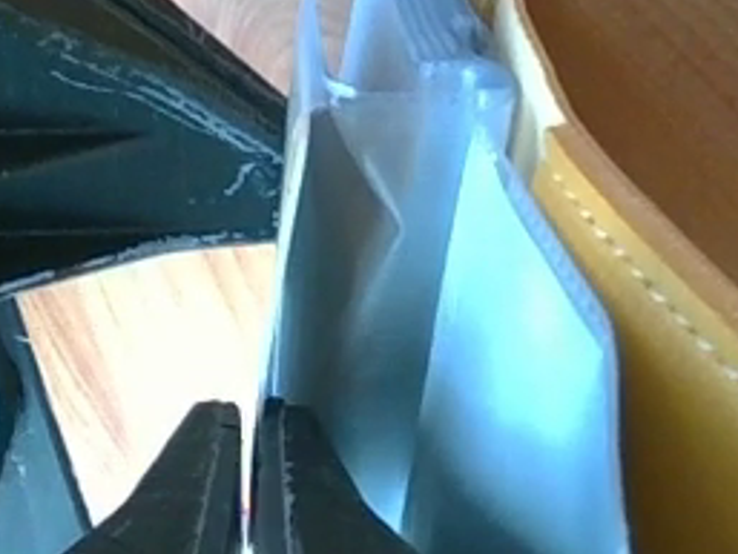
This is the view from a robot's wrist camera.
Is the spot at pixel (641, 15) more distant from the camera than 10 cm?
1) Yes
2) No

1

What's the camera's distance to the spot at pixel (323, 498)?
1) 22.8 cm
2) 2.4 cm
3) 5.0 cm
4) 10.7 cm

4

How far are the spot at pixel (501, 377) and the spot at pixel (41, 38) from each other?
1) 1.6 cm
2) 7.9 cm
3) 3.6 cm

2

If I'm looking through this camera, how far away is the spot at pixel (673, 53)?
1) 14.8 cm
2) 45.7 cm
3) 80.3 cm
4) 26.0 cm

1

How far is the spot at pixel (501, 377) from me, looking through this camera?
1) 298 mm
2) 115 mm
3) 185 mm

2

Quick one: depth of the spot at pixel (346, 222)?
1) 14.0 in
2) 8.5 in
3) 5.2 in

3

